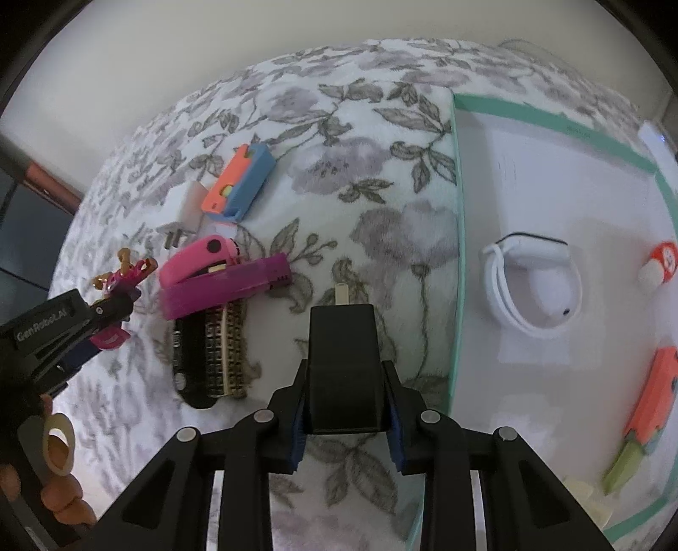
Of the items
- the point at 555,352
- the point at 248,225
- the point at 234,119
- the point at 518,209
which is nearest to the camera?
the point at 555,352

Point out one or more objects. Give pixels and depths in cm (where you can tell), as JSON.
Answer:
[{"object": "black plug adapter", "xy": [342, 364], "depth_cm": 9.0}, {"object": "white band", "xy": [529, 284]}, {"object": "teal-edged white tray", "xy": [483, 190], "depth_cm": 13.8}, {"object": "purple case", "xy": [224, 284], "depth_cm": 13.6}]

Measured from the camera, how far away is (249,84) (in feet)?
0.877

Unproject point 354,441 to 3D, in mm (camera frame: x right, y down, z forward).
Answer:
(5, 75, 123)

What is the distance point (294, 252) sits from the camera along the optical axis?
0.162 m

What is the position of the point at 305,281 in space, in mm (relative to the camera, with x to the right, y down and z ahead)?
(-23, -10, 155)

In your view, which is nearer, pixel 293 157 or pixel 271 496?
pixel 271 496

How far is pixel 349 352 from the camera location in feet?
0.307

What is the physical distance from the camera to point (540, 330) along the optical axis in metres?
0.094

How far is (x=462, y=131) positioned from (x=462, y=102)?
0.078 feet

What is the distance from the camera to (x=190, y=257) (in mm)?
129

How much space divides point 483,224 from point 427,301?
0.059 m

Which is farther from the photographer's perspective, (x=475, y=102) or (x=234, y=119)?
(x=234, y=119)

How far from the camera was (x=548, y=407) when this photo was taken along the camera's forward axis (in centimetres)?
9.8

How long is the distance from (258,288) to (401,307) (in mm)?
82

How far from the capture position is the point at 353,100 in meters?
0.194

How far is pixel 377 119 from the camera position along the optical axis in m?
0.179

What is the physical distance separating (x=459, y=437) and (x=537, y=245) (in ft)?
0.285
